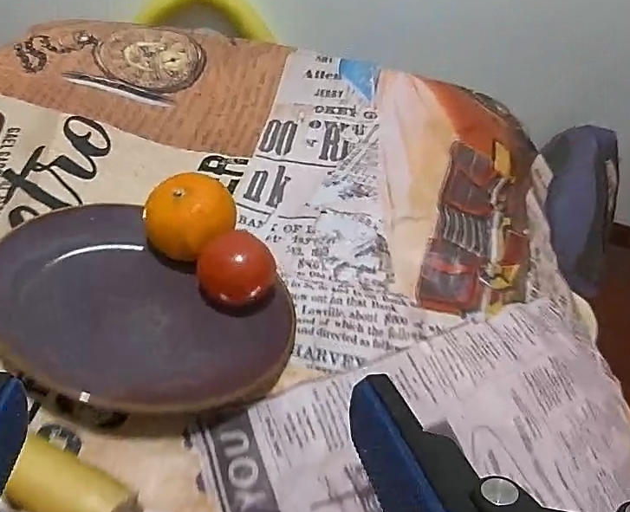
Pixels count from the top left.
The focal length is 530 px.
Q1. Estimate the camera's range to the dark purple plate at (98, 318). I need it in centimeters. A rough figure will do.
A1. 30 centimeters.

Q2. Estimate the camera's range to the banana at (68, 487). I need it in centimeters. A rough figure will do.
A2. 20 centimeters.

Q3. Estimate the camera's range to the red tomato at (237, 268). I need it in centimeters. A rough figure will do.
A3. 32 centimeters.

